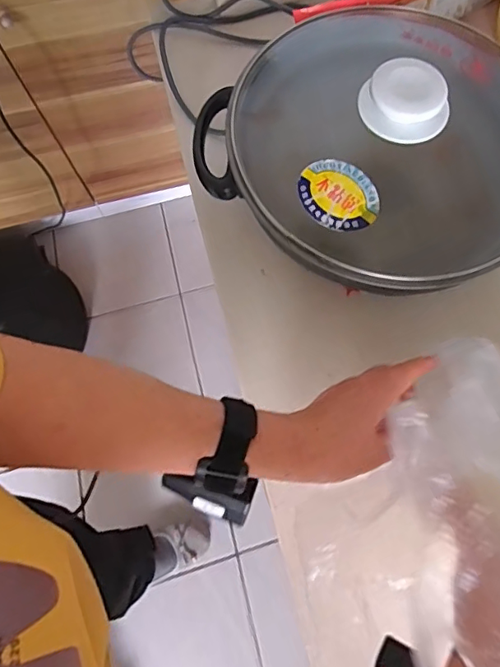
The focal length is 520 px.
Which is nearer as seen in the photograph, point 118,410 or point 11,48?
point 118,410

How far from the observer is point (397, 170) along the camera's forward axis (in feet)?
1.70

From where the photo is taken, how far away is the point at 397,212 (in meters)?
0.53

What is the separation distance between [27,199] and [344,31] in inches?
38.33

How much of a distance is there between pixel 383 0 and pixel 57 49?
599 mm

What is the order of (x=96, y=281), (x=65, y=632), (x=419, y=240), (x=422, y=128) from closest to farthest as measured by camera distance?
(x=65, y=632), (x=422, y=128), (x=419, y=240), (x=96, y=281)

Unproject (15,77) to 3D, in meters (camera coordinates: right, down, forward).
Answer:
(-0.423, -0.458, 0.878)

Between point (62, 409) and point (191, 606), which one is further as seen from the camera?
point (191, 606)

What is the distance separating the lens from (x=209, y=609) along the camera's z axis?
1217 mm

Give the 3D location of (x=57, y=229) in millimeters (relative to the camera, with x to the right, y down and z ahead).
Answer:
(-535, -297, 1444)

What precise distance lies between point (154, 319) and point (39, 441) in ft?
3.51

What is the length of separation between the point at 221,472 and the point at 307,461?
0.06m

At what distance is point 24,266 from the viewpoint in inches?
49.61

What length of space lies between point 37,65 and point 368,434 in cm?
84.7

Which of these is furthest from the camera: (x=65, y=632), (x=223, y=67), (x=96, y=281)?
(x=96, y=281)

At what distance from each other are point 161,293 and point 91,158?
0.39m

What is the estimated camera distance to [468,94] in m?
0.46

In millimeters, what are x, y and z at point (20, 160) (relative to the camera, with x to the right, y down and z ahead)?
(-499, -380, 1101)

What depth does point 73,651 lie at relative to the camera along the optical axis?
294 millimetres

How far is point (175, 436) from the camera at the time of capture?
1.200 feet

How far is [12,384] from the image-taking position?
12.51 inches

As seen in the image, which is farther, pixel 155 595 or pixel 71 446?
pixel 155 595

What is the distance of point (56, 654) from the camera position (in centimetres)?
28.4
